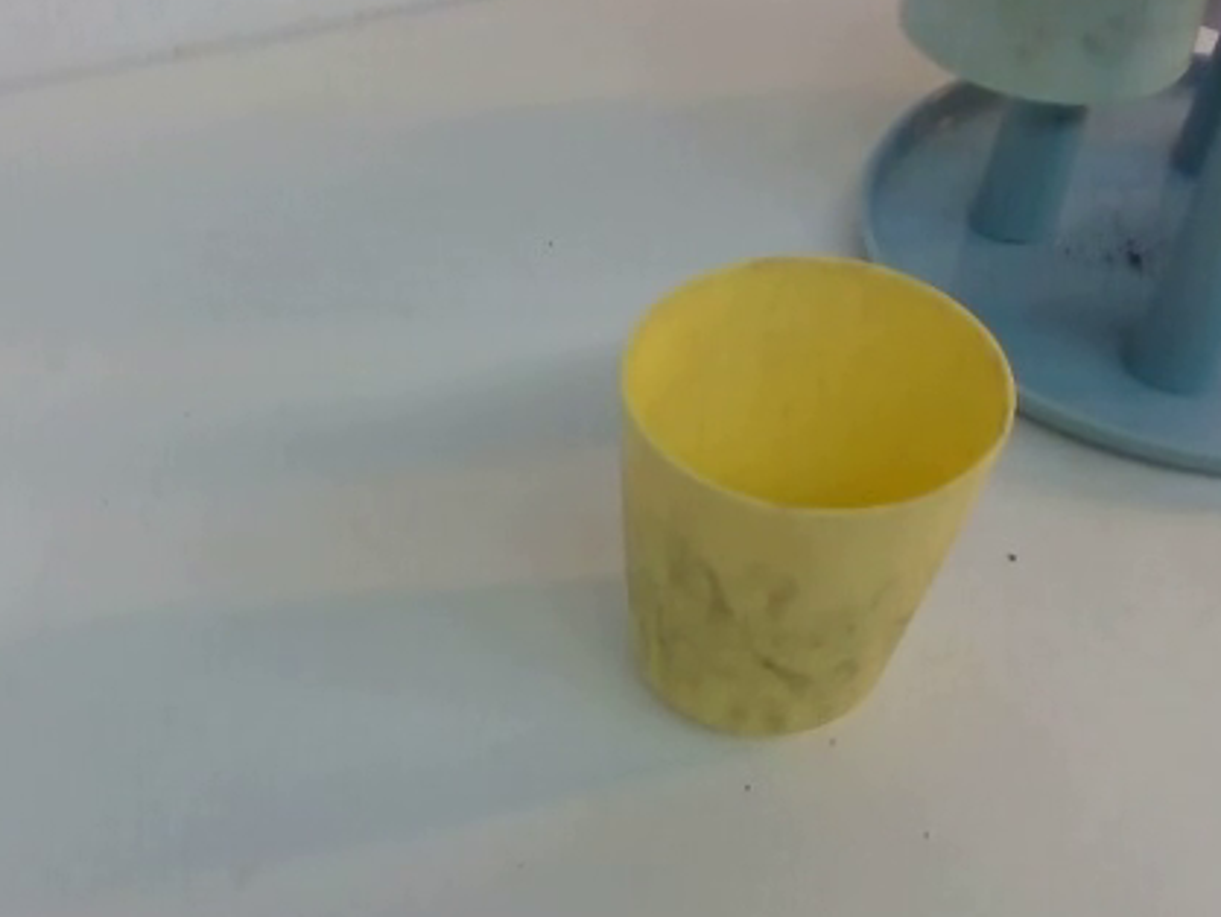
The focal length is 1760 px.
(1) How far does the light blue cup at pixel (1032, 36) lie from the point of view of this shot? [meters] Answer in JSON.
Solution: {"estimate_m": 0.459}
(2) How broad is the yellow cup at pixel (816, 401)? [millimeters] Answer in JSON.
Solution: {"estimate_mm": 74}
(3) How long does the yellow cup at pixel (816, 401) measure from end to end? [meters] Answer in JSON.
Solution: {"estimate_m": 0.105}
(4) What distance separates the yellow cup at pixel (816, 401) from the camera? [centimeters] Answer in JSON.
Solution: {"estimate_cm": 40.2}
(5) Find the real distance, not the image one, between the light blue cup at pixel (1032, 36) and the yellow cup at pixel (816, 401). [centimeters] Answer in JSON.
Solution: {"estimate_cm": 13.6}
